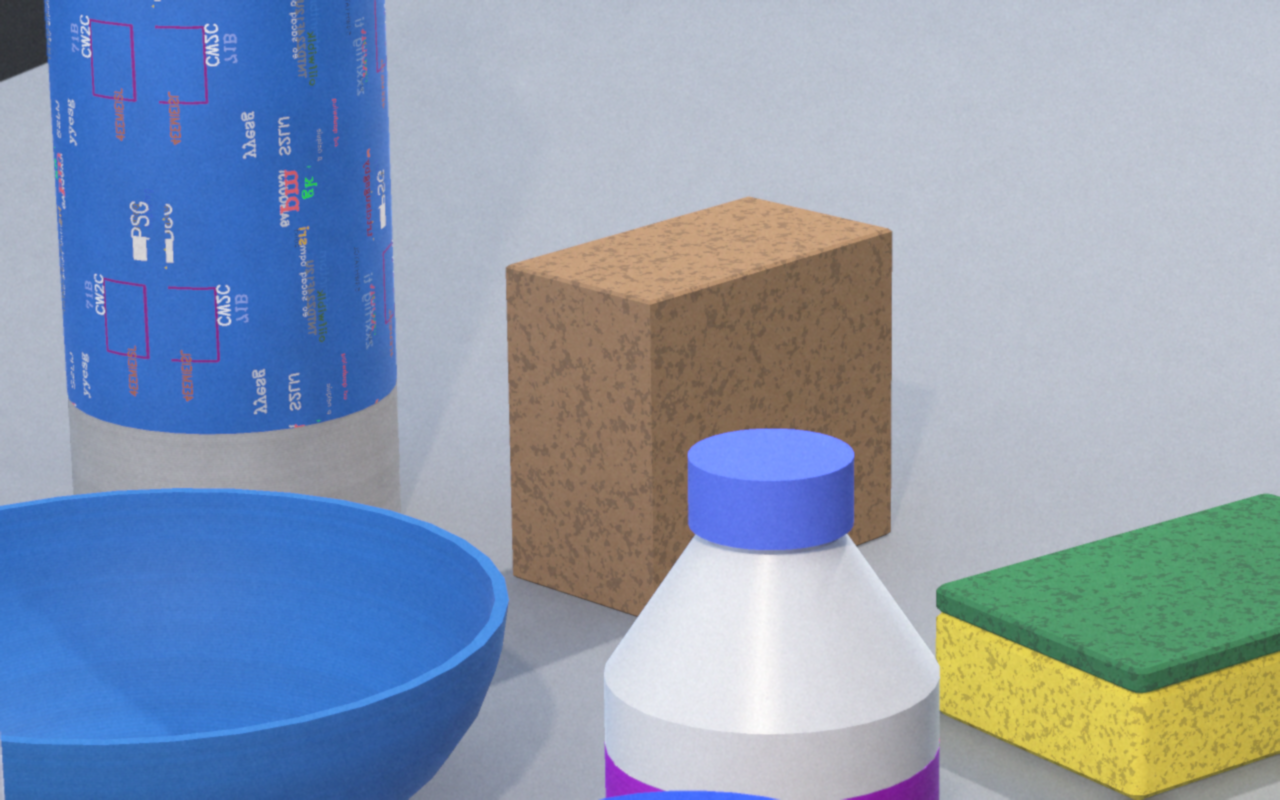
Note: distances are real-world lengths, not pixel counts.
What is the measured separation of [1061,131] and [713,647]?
2.702 feet

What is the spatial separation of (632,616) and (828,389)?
8.1 centimetres

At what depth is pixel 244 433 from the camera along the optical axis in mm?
1094

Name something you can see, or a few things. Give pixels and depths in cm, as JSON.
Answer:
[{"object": "box", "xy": [685, 374], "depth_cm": 105.9}, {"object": "sponge", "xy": [1127, 650], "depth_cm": 95.8}]

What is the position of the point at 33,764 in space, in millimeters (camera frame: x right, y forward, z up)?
(-123, 856, -74)

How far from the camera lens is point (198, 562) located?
1004mm

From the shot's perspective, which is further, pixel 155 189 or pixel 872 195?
pixel 872 195

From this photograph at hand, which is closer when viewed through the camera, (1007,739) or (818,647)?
(818,647)

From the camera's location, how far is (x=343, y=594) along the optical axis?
99.3cm

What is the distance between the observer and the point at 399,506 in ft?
3.75

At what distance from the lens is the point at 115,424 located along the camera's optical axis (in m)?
1.10

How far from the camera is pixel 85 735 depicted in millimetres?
984

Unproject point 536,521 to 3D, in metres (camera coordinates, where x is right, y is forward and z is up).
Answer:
(-0.027, 1.092, -0.031)

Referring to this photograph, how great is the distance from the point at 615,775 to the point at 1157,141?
31.73 inches

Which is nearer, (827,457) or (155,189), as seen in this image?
(827,457)

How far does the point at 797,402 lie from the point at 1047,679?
14.6 centimetres

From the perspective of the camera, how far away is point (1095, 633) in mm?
969

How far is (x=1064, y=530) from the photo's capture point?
3.718ft
